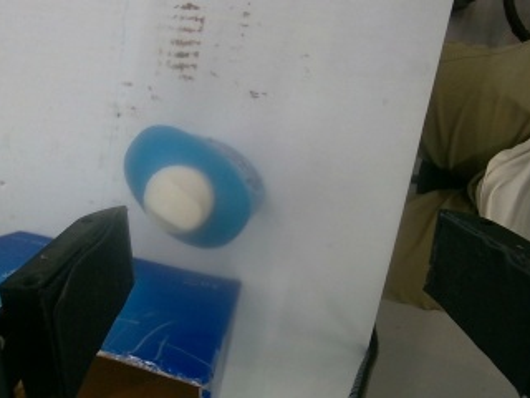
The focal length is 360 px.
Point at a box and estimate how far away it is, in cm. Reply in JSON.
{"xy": [159, 360], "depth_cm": 21.3}
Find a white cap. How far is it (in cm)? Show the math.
Position in the image: (178, 194)
Opposite edges: (156, 221), (203, 174)
Size in pixels = √((203 - 156)² + (221 - 174)²) = 66 px
Real size ≈ 3.2 cm
Depth = focal length × real size / size in pixels = 360 × 3.2 / 66 = 17.5 cm
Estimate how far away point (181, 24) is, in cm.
34.8
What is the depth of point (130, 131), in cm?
36.3
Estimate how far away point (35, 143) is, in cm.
37.4
